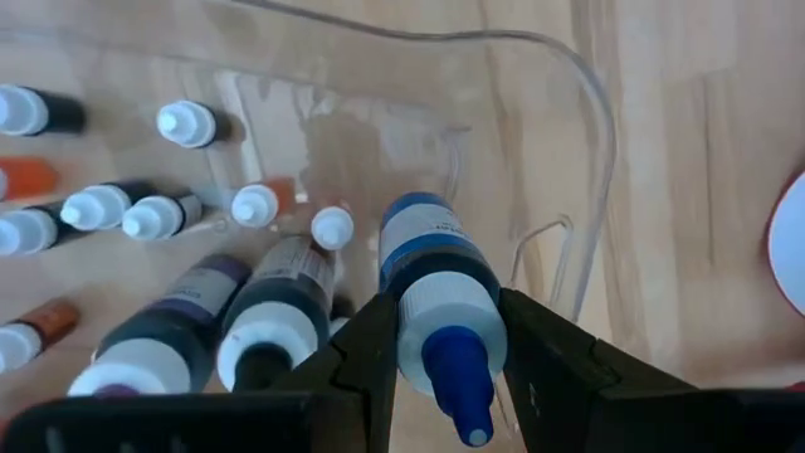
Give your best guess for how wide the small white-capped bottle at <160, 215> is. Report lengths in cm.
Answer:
1.8 cm
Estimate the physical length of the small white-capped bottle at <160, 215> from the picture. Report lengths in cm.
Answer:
3.1 cm
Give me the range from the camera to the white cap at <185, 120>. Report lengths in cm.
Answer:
16.7 cm
